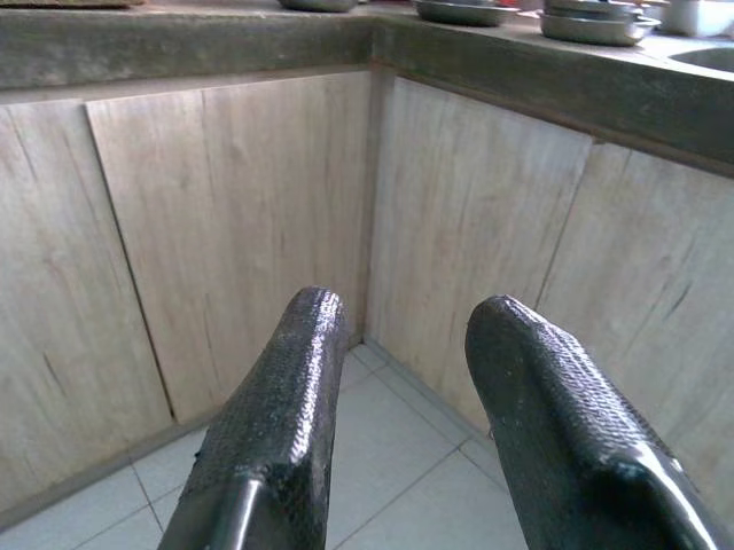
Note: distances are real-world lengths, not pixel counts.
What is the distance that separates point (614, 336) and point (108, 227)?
740 mm

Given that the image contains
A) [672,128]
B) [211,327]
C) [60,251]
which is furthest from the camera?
[211,327]

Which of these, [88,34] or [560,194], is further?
[560,194]

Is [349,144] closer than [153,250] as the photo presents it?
No

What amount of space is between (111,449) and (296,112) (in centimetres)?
68.8

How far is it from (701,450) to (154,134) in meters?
0.863

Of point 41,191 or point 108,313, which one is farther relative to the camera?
point 108,313

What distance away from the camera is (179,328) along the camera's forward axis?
0.809 m

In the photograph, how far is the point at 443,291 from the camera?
0.925 m

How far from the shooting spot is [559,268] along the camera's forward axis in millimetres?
720

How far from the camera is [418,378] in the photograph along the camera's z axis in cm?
109.7

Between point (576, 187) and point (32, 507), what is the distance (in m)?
1.027

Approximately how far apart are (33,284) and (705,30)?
1174mm

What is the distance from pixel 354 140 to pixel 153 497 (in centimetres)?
75.1

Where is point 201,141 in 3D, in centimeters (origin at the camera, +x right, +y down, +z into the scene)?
(-24.0, -18.7, 67.5)

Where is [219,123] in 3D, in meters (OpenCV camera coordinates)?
(-0.215, -0.214, 0.679)

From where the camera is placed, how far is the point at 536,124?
0.662 metres

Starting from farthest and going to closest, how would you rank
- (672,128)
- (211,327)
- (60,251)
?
(211,327)
(60,251)
(672,128)

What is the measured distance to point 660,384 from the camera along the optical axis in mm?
659

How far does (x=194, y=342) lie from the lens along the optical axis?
2.780 ft

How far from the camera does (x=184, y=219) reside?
2.343 ft

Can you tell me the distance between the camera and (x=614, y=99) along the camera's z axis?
1.858 feet

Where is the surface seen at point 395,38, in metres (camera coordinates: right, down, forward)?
(0.045, -0.386, 0.777)
